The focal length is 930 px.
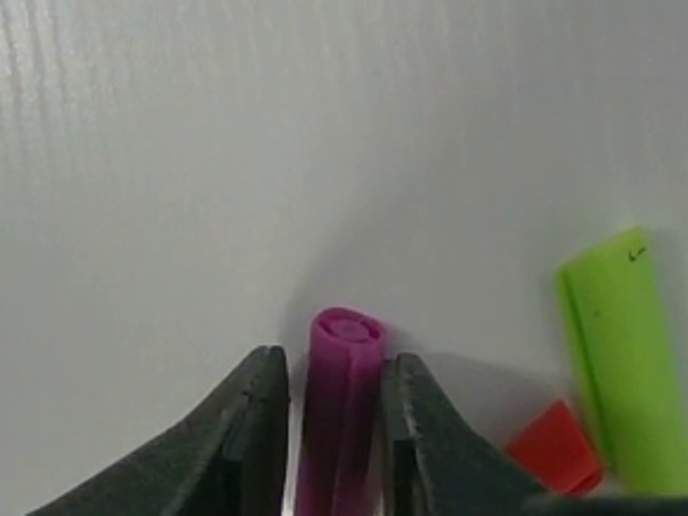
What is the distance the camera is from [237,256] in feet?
0.504

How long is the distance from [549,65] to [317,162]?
0.128 ft

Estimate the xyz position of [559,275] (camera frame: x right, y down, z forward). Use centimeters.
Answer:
(3.3, 0.3, 14.1)

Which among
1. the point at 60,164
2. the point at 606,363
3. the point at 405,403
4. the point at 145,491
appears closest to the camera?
the point at 145,491

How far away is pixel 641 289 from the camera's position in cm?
13.5

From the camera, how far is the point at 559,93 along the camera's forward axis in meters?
0.141

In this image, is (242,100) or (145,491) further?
(242,100)

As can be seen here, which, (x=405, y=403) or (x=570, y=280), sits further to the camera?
(x=570, y=280)

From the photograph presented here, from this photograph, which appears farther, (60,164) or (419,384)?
(60,164)

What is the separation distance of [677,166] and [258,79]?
6.6cm

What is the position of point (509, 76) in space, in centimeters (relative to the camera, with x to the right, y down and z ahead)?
(2.5, -2.8, 14.2)

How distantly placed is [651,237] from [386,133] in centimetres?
4.4

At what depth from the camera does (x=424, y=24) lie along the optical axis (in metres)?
0.143

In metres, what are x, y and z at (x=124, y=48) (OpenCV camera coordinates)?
(-0.036, -0.034, 0.154)

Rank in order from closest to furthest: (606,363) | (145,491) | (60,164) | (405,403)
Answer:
(145,491) → (405,403) → (606,363) → (60,164)

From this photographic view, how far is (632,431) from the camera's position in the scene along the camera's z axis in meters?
0.138

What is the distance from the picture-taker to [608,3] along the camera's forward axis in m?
0.138

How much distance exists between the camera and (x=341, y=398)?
0.476 ft

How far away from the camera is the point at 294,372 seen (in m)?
0.154

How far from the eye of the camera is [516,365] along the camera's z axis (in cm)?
14.7

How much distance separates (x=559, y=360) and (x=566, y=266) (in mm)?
16

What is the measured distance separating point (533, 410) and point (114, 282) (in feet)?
0.238
